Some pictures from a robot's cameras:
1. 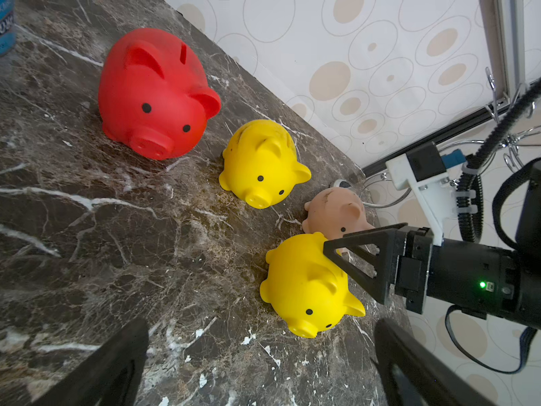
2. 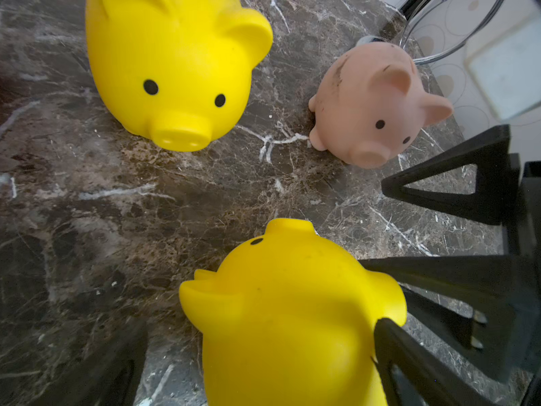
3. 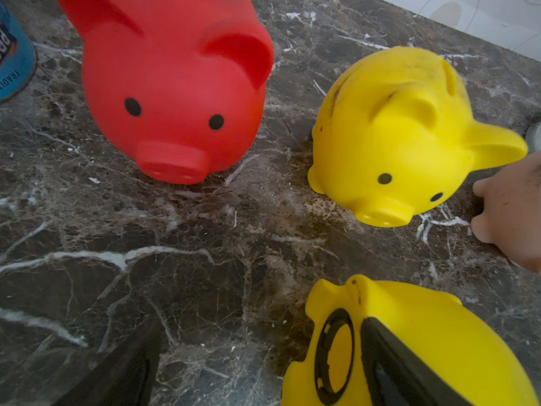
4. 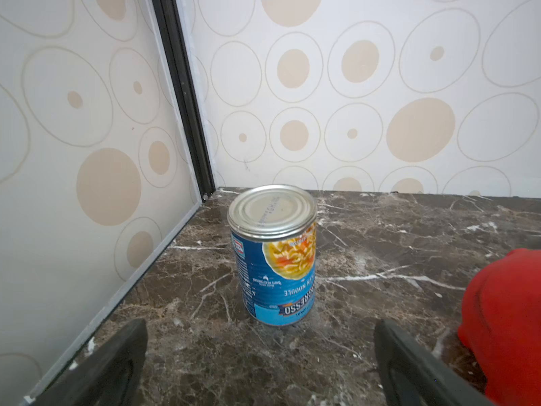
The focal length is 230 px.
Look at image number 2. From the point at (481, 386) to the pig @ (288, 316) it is three hundred seventy-eight millimetres.
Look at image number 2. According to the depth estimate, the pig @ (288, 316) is eighty-five millimetres from the camera.
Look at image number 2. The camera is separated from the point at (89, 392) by sixty millimetres.
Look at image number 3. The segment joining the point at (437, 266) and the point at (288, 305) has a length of one hundred fifty-six millimetres.
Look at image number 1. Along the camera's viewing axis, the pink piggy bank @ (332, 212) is three hundred ninety-two millimetres out.
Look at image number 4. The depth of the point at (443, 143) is four hundred twenty-five millimetres.
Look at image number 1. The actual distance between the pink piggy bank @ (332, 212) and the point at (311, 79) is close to three hundred seventy-two millimetres.
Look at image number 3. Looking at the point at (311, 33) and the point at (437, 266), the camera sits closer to the point at (437, 266).
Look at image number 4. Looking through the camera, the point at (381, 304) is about two hundred fifty-one millimetres away.
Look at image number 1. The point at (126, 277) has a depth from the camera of two hundred one millimetres.
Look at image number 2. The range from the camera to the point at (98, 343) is one hundred thirty millimetres.
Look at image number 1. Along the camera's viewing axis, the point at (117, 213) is two hundred fourteen millimetres out.
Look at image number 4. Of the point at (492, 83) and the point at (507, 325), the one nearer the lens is the point at (507, 325).
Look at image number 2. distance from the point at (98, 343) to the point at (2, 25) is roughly two hundred fifteen millimetres
